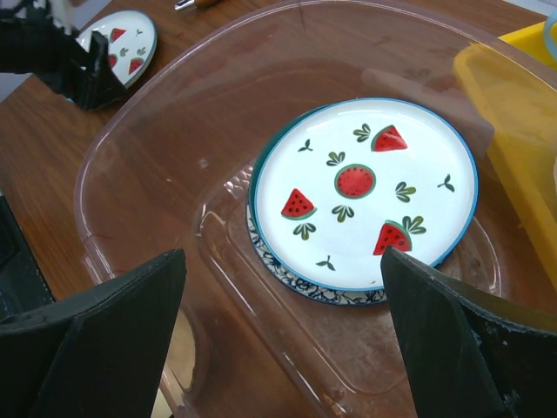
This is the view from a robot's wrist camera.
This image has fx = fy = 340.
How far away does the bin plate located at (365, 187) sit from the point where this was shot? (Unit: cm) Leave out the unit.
32.5
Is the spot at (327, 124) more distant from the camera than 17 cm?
Yes.
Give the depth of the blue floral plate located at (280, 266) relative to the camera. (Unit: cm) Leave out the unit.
33.6
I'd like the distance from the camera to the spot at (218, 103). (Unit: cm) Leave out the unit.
37.6
